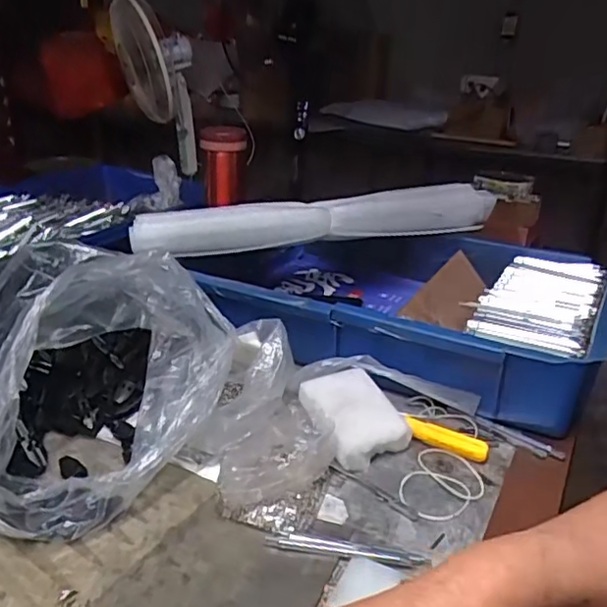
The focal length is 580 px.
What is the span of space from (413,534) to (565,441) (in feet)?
0.52

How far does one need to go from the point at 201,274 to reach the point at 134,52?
1300mm

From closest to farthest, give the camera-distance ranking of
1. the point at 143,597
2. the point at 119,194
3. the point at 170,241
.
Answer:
1. the point at 143,597
2. the point at 170,241
3. the point at 119,194

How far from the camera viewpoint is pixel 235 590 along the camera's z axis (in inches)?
13.12

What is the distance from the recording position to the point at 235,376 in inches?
20.85

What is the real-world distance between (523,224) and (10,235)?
1.30 metres

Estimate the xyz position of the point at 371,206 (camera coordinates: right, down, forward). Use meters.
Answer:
(0.076, -0.108, 0.649)

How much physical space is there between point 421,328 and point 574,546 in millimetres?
234

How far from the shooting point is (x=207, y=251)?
2.029 ft

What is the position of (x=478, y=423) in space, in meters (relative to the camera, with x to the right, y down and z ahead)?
(0.144, 0.099, 0.476)

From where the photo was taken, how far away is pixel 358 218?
0.65m

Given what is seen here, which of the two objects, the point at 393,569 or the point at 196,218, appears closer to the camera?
the point at 393,569

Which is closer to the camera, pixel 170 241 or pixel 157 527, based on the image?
pixel 157 527

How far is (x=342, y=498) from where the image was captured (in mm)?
405

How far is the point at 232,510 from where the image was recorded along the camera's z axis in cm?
38.4

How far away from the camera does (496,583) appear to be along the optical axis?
0.756ft

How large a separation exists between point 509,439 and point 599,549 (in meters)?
0.21

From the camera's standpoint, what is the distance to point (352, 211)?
0.65 m

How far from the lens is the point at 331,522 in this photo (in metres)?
0.38

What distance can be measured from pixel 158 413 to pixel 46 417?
9.8 centimetres

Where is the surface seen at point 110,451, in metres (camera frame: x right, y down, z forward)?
(-0.146, 0.112, 0.440)

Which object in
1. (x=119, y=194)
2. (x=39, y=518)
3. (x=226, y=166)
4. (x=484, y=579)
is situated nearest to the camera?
(x=484, y=579)

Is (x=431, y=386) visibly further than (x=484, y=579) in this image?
Yes
